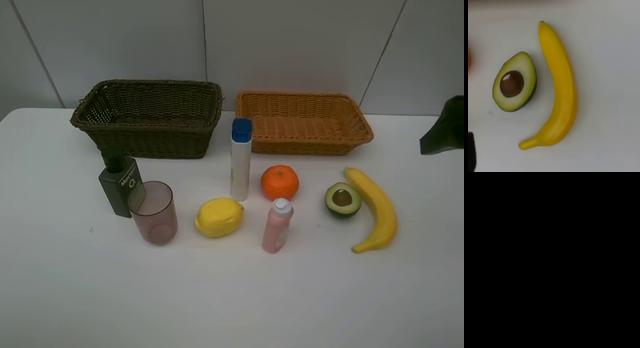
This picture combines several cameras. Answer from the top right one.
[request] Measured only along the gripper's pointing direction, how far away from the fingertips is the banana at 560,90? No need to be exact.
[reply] About 18 cm.
